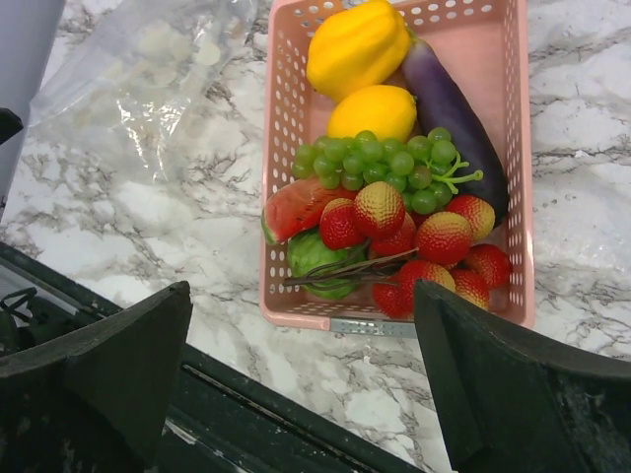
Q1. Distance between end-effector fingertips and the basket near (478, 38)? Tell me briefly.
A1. Around 33 centimeters to the basket near (478, 38).

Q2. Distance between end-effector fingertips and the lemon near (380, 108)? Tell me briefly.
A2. Around 23 centimeters to the lemon near (380, 108).

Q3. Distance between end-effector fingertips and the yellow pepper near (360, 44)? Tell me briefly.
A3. Around 26 centimeters to the yellow pepper near (360, 44).

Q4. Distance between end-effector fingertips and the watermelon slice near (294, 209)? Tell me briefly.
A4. Around 17 centimeters to the watermelon slice near (294, 209).

